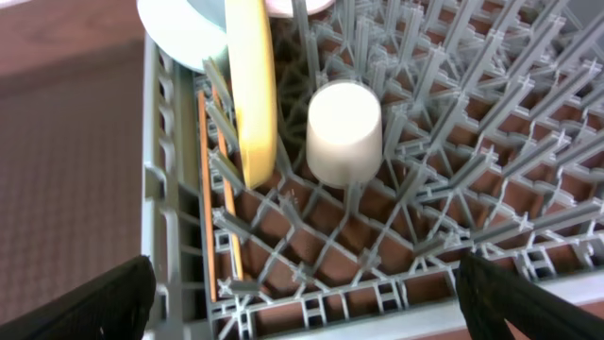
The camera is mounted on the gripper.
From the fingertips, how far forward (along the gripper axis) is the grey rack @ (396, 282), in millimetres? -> 141 millimetres more.
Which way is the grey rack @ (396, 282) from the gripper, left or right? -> Right, no doubt.
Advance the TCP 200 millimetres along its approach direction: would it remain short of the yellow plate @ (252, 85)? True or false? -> False.
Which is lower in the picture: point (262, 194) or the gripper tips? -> In the picture, the gripper tips appear lower than point (262, 194).
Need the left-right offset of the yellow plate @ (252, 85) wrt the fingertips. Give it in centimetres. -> 2.9 centimetres to the left.
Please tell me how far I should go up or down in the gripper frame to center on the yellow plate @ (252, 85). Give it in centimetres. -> Move 4.0 centimetres up.
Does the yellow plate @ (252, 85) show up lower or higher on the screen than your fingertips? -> In the picture, the yellow plate @ (252, 85) appears higher than the fingertips.
